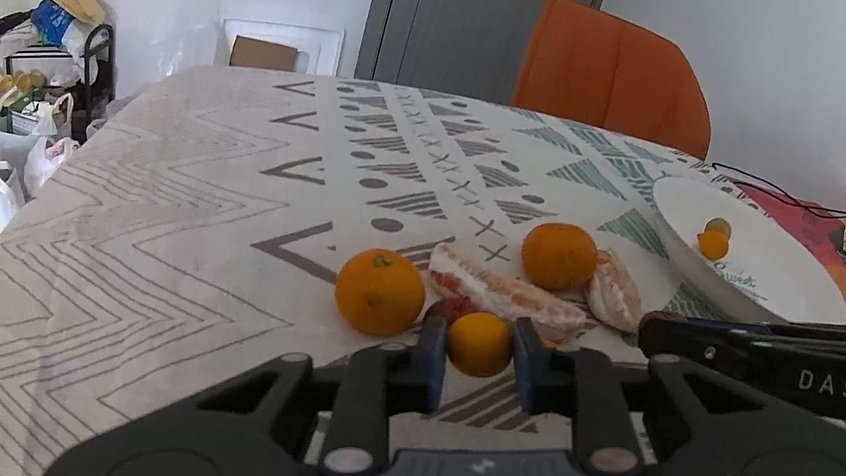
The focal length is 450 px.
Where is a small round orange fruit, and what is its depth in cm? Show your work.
Pixel: (380, 293)
Edge pixels: (340, 272), (419, 312)
Span in the image = √((419 - 340)² + (312 - 272)²) = 89 px
Real span ≈ 3.7 cm
Distance from the camera = focal length · real span / span in the image = 450 · 3.7 / 89 = 18.7 cm
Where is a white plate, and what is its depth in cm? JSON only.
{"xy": [769, 280], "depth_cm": 34.4}
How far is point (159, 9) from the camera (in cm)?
116.8
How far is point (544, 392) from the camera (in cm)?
9.7
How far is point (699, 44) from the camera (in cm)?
118.4
